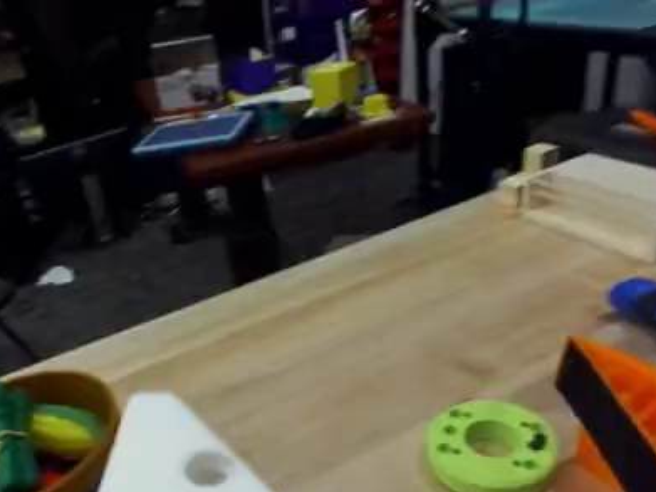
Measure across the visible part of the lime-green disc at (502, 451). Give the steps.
Actual span ≈ 8.6 cm
Edge pixels: (426, 451), (556, 451)
Apparent span = 556 - 426 = 130 px
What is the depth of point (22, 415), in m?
0.417
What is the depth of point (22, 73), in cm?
350.3
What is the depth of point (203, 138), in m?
1.633
